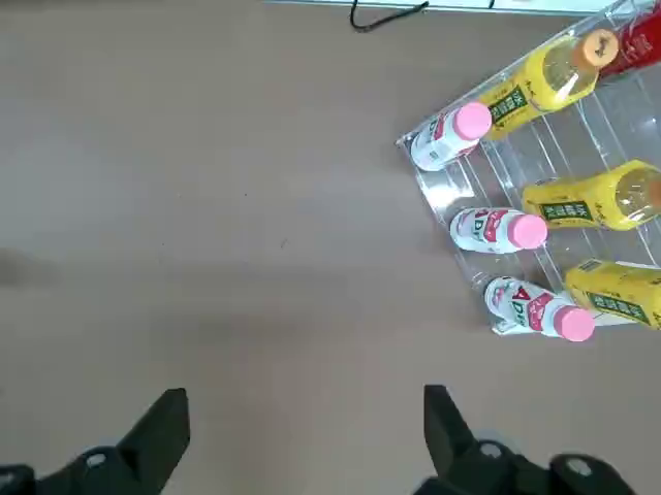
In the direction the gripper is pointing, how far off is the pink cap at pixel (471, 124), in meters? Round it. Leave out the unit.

0.30

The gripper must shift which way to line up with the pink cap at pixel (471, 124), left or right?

right

